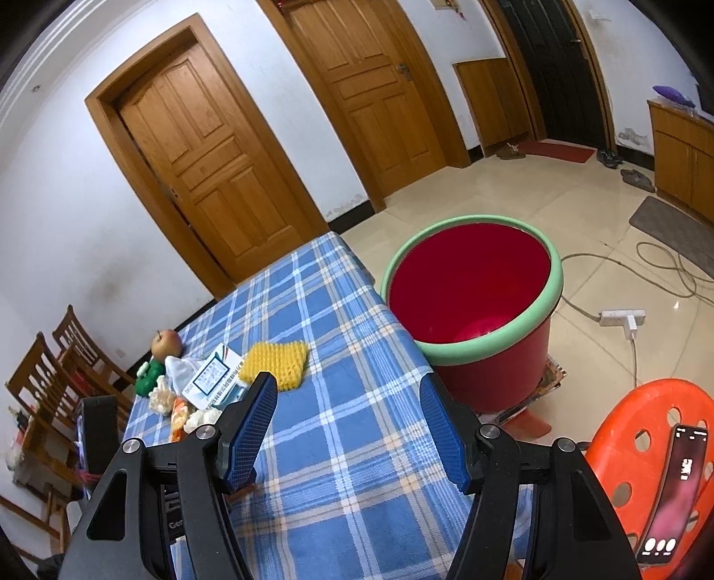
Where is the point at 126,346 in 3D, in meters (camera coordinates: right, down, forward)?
(-1.942, 0.360, 1.786)

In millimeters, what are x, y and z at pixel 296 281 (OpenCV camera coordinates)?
(-91, -40, 459)

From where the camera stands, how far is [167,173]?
5.089 feet

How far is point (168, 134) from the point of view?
54.71 inches

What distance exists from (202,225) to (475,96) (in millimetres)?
2464

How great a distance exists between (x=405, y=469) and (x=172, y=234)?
6.409 feet

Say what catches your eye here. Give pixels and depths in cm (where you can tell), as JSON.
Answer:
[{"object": "phone", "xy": [678, 482]}, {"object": "red bin", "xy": [555, 276], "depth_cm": 22.6}, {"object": "orange stool", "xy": [633, 428]}]

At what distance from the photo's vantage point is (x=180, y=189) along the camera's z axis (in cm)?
165.3

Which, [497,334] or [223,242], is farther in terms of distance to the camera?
[223,242]

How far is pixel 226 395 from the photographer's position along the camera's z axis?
301 millimetres

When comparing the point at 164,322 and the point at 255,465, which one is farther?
the point at 164,322

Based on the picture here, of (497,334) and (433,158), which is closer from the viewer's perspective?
(497,334)

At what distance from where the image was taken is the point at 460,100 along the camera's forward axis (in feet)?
5.418

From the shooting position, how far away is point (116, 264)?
1463 mm

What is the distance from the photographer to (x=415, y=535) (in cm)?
13.0

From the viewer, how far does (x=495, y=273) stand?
0.419m

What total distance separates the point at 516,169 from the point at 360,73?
1.371m

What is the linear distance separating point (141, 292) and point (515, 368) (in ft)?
7.376
